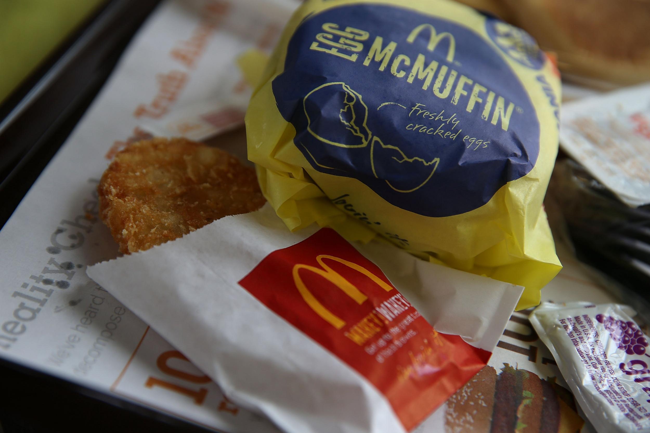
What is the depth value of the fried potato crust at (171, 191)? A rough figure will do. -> Around 24 cm
